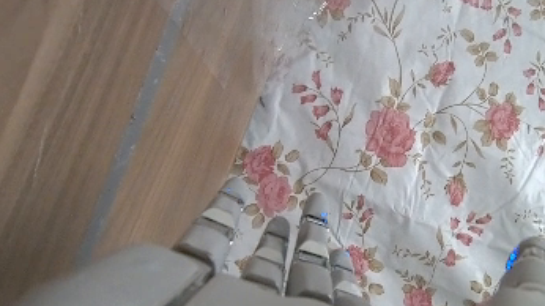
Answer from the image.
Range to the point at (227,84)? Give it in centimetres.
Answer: About 40.5 cm.
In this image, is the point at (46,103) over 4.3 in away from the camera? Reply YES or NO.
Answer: YES.
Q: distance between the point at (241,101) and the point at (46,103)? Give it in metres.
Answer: About 0.279 m.
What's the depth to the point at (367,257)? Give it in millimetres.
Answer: About 529 mm.
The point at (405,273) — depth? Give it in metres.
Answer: About 0.516 m.
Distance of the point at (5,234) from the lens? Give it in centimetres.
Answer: About 20.0 cm.
